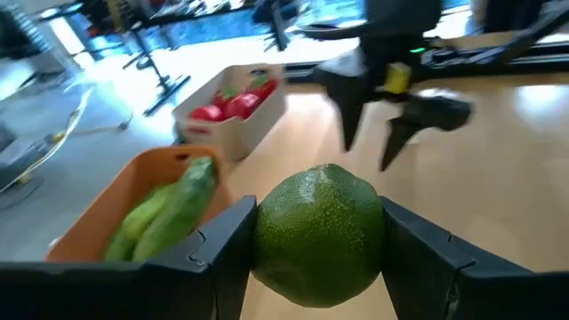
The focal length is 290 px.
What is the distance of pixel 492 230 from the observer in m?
0.292

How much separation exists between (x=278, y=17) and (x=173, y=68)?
2.083 metres

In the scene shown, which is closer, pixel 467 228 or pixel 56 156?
pixel 467 228

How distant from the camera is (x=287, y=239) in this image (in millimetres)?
86

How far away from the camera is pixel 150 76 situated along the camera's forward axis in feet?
12.326

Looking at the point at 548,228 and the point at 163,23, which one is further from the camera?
the point at 163,23

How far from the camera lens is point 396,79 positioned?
0.900ft

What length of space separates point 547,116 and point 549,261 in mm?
233

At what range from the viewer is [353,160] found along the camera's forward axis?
41.6 cm

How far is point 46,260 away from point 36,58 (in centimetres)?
561.2

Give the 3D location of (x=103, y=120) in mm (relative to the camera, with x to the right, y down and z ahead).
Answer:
(-1967, -460, 3062)

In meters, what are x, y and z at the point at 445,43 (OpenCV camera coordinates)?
(0.323, -0.245, 0.580)

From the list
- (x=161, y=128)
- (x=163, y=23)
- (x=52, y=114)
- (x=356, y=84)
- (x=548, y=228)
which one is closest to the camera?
(x=356, y=84)

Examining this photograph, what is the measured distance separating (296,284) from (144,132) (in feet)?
9.431

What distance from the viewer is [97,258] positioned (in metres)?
0.350

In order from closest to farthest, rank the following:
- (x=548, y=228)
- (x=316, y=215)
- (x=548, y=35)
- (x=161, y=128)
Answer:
(x=316, y=215), (x=548, y=228), (x=548, y=35), (x=161, y=128)

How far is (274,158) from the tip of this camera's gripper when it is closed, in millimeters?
355

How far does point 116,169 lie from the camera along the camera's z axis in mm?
2261

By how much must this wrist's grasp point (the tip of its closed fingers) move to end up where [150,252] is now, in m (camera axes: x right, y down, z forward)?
(-0.138, 0.065, 0.160)

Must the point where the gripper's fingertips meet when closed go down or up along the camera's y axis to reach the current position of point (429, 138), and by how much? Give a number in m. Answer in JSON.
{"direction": "up", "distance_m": 0.055}

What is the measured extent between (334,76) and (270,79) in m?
0.298

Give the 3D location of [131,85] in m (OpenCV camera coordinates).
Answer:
(-1.993, -0.992, 3.656)

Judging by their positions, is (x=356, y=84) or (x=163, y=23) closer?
(x=356, y=84)

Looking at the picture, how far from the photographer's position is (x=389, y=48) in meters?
0.255

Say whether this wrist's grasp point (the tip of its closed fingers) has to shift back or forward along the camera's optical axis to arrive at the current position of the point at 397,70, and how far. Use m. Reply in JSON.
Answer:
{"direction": "forward", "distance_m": 0.160}

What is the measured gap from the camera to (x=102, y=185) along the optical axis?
2132mm

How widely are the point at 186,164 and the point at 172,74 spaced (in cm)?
358.5
